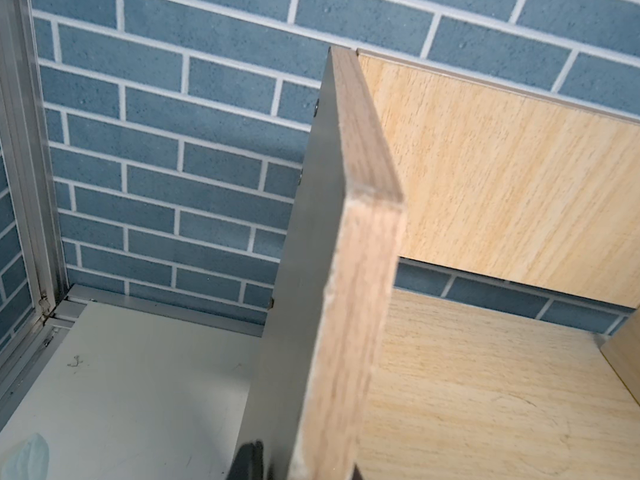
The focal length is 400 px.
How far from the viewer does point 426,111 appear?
17.2 cm

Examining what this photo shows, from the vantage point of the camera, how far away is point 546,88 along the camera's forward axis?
37.4 centimetres

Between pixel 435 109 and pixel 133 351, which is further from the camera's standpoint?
pixel 133 351

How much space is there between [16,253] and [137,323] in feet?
0.531

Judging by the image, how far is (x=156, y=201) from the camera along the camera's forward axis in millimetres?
457

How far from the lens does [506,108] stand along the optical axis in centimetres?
17.2

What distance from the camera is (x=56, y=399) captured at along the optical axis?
39.5 cm

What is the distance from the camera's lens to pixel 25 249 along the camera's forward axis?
1.510 ft

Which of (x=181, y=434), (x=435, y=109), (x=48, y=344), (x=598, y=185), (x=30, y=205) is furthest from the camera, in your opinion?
(x=48, y=344)

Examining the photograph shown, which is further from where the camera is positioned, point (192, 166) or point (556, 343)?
point (192, 166)

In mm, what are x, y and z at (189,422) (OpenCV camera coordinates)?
(-136, 174, 411)

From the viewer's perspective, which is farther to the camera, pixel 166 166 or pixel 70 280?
pixel 70 280

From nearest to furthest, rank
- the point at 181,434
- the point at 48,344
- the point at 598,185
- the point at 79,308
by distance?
the point at 598,185 → the point at 181,434 → the point at 48,344 → the point at 79,308

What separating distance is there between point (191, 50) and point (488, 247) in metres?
0.311

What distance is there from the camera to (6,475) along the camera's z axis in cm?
33.8

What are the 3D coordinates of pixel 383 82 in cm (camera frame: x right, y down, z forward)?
(2.6, -6.1, 16.4)

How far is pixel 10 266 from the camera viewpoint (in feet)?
1.472

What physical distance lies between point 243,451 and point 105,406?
1.286 feet

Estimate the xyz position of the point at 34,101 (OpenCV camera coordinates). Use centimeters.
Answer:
(-29.3, -13.3, 38.1)

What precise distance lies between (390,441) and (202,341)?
36.4 centimetres

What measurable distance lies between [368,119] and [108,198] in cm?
45.3

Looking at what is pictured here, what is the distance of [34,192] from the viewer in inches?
16.58

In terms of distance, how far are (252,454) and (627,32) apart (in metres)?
0.432
